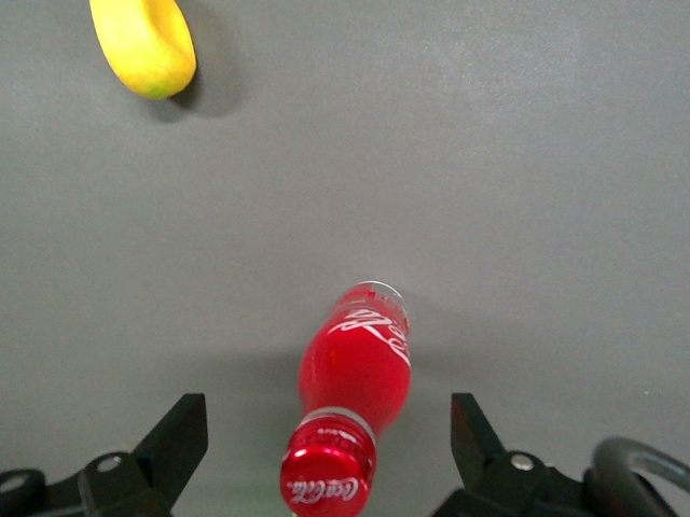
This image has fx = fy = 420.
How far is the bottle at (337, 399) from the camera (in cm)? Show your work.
Physical size ≈ 4.0 cm
Edges: (299, 392), (400, 411)
Apparent size = sqrt((400 - 299)^2 + (411 - 392)^2) = 103 px
Distance from the camera = focal length * physical size / apparent size = 420 * 4.0 / 103 = 16.3 cm
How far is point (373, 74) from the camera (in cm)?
27.8
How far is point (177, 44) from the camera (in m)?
0.257
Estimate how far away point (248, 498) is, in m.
0.326
